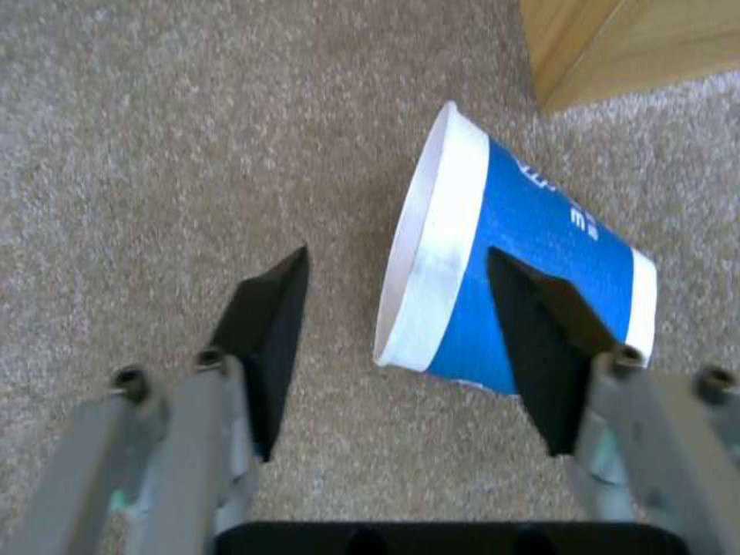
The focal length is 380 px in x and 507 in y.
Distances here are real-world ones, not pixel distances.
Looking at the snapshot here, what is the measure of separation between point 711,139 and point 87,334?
14.69 inches

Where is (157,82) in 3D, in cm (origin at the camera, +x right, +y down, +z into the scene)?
(-13.0, -8.9, 22.7)

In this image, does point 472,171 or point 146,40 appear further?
point 146,40

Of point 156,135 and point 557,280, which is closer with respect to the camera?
point 557,280

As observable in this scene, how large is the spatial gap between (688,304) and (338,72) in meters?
0.225

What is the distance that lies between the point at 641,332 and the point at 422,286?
0.335ft

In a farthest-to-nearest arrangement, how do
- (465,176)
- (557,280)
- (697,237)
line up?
(697,237) → (465,176) → (557,280)

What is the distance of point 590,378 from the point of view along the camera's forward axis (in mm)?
83

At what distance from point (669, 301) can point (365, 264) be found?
172 mm

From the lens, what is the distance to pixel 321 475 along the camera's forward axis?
8.10 inches

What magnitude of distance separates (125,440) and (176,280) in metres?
0.163

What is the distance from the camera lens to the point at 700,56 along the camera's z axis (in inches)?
7.69

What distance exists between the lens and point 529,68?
0.730 ft

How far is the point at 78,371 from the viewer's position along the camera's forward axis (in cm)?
21.3

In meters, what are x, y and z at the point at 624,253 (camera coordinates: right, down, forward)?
(0.114, -0.008, 0.167)

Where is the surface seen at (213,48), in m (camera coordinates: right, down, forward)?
(-0.097, -0.105, 0.228)

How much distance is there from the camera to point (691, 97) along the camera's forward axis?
0.218 m

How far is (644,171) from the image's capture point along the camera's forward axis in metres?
0.215

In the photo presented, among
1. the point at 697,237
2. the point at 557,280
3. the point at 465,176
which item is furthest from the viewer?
the point at 697,237

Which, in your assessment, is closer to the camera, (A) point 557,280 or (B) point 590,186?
(A) point 557,280

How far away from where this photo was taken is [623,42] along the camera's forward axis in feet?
0.557

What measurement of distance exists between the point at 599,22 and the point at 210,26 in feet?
0.697

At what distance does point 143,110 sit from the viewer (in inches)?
8.87
